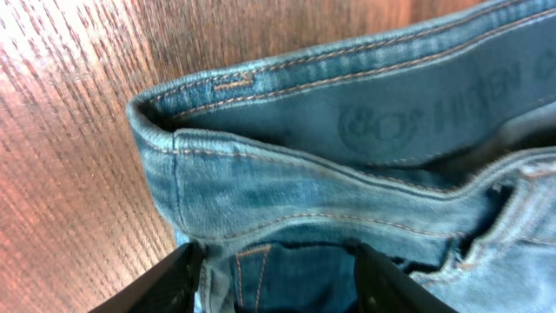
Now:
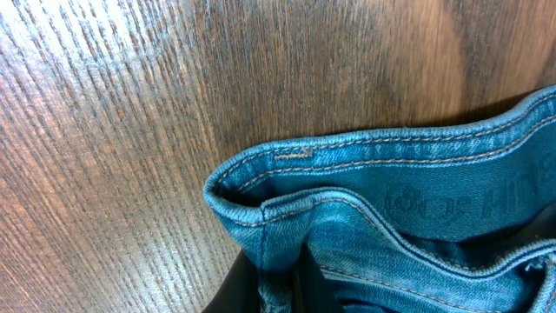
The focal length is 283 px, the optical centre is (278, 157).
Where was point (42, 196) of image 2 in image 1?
out of view
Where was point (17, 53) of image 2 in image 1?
out of view
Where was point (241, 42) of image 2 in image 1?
out of view
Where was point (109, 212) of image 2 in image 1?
[41, 153]
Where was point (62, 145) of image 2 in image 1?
out of view
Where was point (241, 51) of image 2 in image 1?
out of view
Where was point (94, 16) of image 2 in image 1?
out of view
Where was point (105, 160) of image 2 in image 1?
[28, 88]
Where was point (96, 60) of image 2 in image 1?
out of view
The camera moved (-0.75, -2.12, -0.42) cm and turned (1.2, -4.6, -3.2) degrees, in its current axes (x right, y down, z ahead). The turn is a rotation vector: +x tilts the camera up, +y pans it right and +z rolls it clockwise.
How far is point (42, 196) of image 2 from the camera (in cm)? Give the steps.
Match in image 1: out of view, so can't triangulate
Estimated depth: about 8.7 cm
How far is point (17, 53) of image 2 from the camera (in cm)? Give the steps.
Match in image 1: out of view, so can't triangulate
Estimated depth: about 7.0 cm
